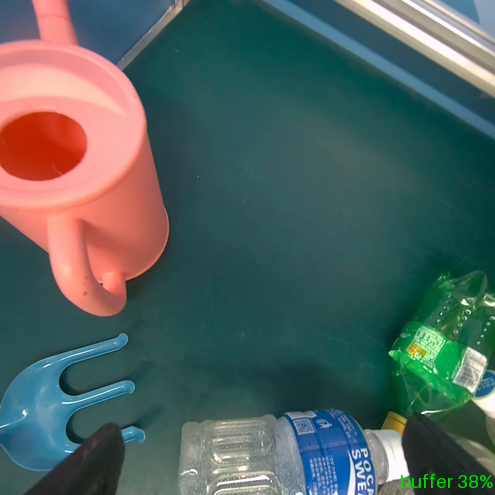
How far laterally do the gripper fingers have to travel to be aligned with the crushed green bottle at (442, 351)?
right: 158 mm
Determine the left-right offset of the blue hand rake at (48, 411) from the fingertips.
left: 146 mm
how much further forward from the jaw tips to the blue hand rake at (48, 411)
74 mm
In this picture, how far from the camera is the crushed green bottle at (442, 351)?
233 mm
